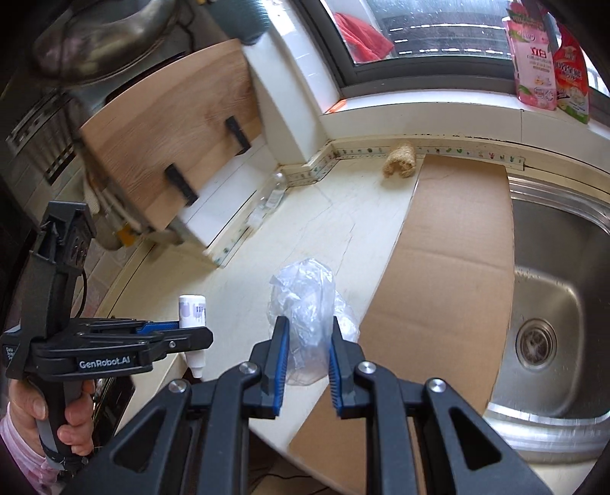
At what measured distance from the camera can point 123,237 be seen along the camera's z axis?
19.73 inches

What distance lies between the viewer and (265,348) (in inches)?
3.63

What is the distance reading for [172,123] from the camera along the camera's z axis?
0.260 metres

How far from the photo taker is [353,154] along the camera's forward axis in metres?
0.499

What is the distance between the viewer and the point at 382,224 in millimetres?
335

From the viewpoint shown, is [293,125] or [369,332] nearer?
[369,332]

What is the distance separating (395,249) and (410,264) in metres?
0.031

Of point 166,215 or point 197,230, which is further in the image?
point 197,230

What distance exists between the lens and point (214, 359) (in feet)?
1.019

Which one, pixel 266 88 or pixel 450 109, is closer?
pixel 450 109

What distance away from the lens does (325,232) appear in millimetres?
376

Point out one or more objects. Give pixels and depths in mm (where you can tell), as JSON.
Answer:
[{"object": "steel sink", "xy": [553, 274]}, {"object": "wooden board", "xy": [172, 126], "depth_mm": 261}, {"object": "clear bottle", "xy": [271, 198]}, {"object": "crumpled clear plastic bag", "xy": [305, 301]}, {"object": "flat cardboard sheet", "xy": [446, 267], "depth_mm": 239}]

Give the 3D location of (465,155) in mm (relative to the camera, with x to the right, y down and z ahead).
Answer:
(310, -206, 341)

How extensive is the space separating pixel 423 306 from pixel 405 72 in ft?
1.736

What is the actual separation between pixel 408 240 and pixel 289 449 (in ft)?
0.951

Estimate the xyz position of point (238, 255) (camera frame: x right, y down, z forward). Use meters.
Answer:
(-0.131, -0.012, 0.443)

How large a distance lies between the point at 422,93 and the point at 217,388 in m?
0.555

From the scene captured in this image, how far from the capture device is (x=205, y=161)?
352 mm
